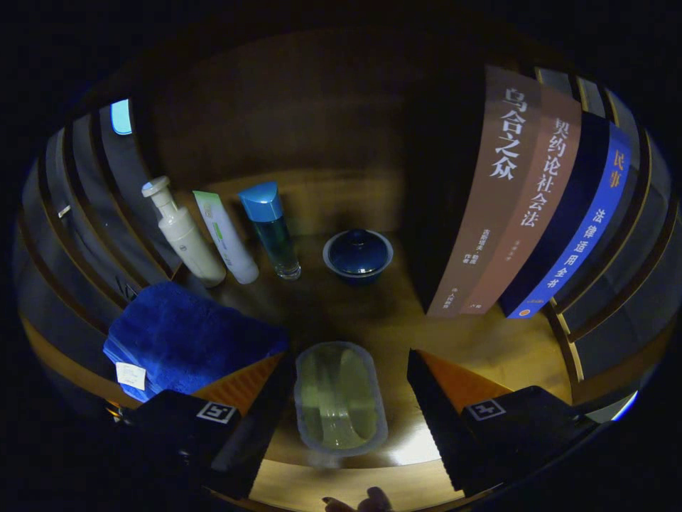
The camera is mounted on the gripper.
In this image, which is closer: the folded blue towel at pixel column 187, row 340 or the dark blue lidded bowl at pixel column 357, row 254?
folded blue towel
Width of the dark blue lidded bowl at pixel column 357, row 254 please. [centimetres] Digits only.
7.5
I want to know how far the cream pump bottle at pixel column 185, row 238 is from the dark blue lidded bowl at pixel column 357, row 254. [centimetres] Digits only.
20.0
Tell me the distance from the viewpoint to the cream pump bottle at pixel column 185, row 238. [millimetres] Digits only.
217
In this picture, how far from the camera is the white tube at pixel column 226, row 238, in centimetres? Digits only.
23.1
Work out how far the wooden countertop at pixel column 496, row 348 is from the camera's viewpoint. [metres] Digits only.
0.198
